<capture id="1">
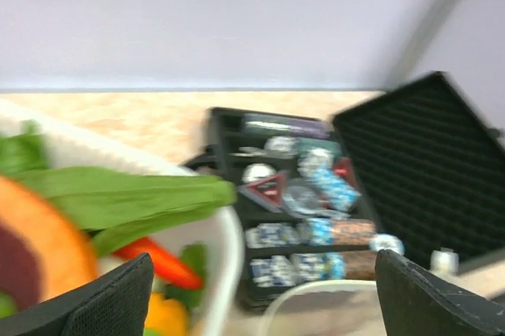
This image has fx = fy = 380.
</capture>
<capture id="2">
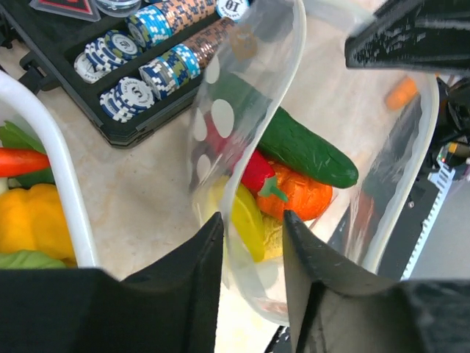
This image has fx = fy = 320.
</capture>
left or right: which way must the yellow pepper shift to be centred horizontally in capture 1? right
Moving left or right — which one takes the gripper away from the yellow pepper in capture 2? right
